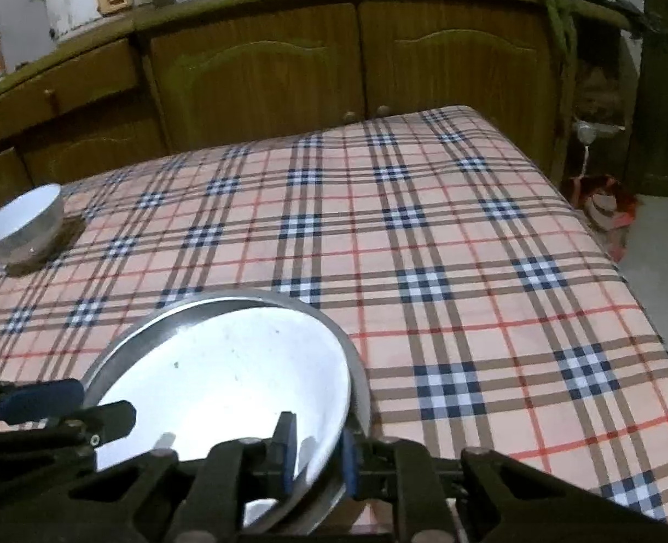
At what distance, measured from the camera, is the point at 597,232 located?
93.8 centimetres

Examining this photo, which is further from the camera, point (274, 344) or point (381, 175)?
point (381, 175)

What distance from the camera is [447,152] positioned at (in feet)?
1.657

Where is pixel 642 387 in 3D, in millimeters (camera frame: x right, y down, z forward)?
(212, 69, 210)

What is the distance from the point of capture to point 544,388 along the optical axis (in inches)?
8.97

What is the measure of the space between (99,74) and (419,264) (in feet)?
2.252

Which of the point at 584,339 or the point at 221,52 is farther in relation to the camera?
the point at 221,52

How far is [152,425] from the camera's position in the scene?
181 millimetres

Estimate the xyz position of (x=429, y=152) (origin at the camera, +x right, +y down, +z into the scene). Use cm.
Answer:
(12.6, -15.8, 51.1)

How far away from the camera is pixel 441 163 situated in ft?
1.574

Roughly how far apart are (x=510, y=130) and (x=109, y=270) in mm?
710

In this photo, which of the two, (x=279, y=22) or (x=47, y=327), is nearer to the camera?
(x=47, y=327)

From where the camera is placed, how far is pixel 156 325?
0.688 feet

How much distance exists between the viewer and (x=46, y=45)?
0.816m

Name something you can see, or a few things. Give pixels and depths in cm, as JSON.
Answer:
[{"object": "small white bowl", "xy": [21, 230], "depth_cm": 35.4}, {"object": "white deep plate", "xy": [230, 379], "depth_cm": 19.5}, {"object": "larger metal plate", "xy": [256, 300], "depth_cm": 21.4}]

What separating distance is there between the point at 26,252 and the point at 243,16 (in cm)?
50.7

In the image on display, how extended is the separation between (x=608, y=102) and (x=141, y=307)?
3.406ft

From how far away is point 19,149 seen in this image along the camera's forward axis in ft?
2.315
